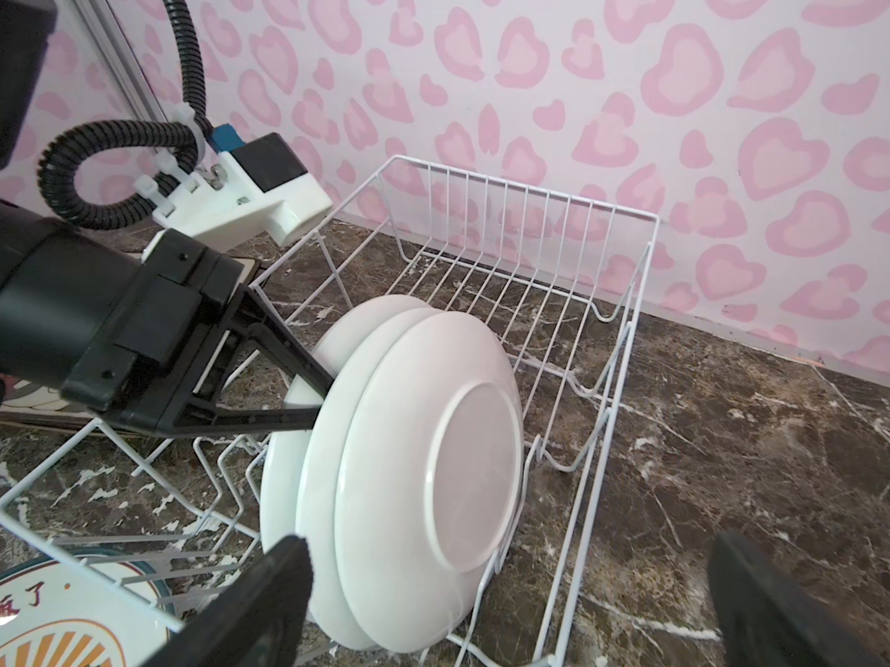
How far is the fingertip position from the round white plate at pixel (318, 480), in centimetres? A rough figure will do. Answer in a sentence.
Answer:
Right now, the round white plate at pixel (318, 480) is 14 cm from the gripper tips.
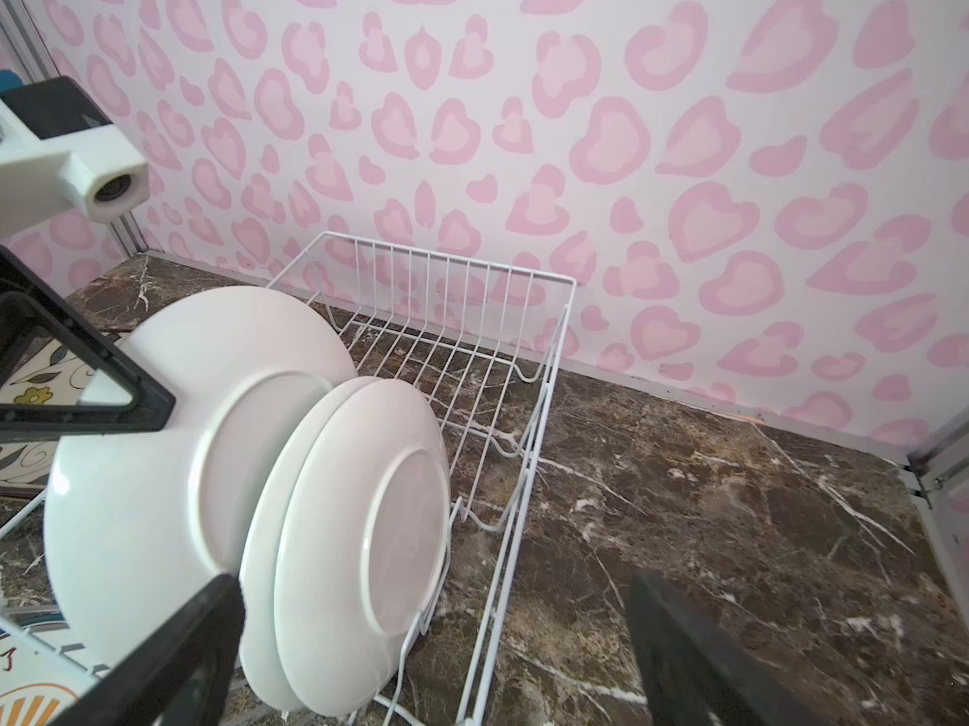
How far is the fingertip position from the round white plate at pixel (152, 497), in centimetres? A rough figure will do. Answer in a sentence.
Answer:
Right now, the round white plate at pixel (152, 497) is 14 cm from the gripper tips.
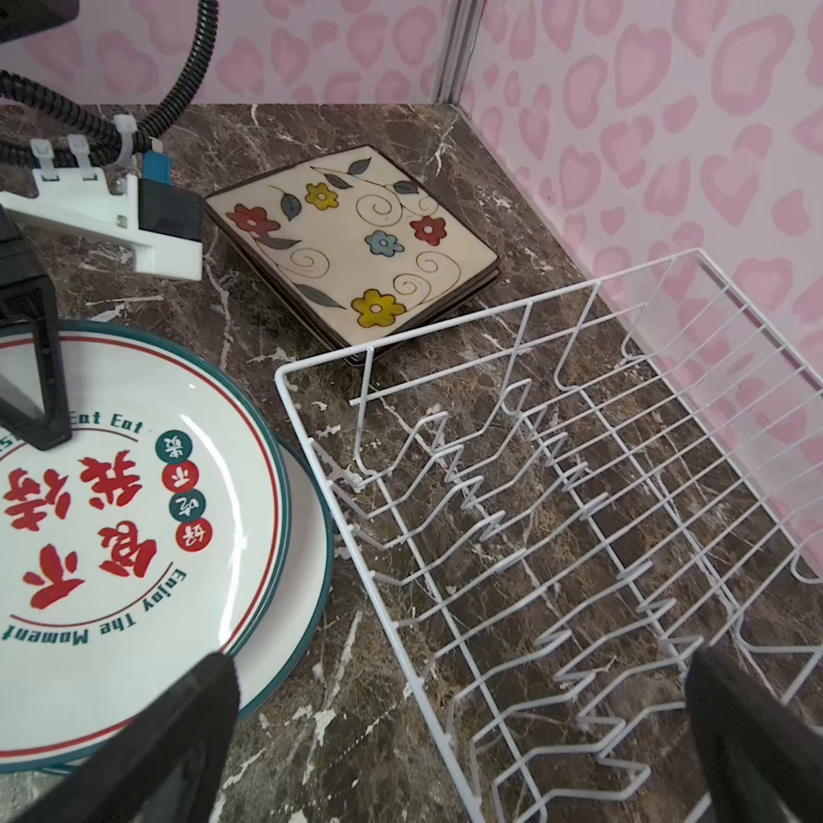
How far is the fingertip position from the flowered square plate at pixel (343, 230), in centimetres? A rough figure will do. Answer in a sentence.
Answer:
Right now, the flowered square plate at pixel (343, 230) is 44 cm from the gripper tips.
